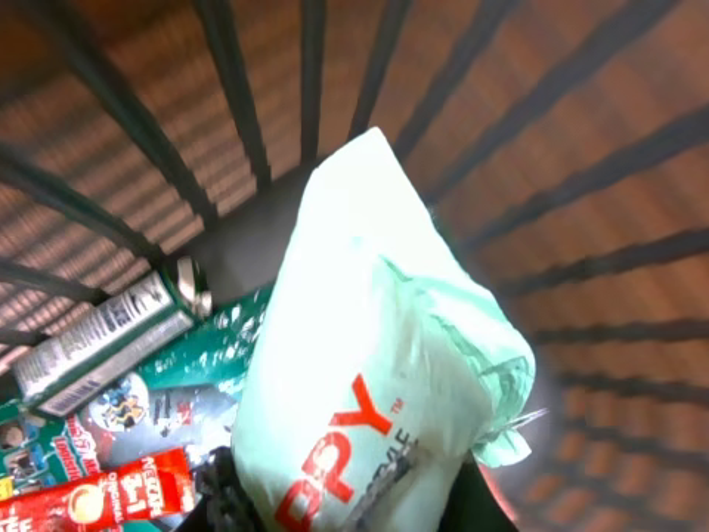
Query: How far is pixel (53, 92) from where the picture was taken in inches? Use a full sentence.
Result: As far as I can tell, pixel (53, 92) is 4.8 inches from the camera.
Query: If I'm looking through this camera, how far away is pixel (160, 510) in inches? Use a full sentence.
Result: The scene depth at pixel (160, 510) is 9.7 inches.
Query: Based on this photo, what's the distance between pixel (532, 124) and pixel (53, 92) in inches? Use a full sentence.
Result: The actual distance between pixel (532, 124) and pixel (53, 92) is close to 6.2 inches.
